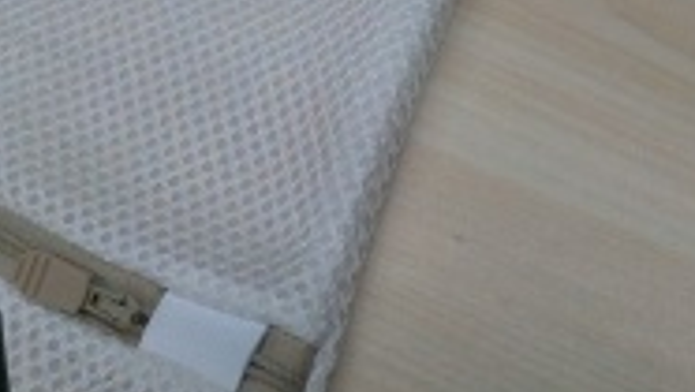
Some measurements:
- depth at the surface at 584,113: 0.199 m
- estimated depth of the surface at 461,143: 0.195 m
- estimated depth of the surface at 427,151: 0.195 m
- the surface at 211,9 camera depth: 0.209 m
- straight-line distance the surface at 461,143 to the surface at 584,113: 0.030 m
- estimated depth of the surface at 222,113: 0.196 m
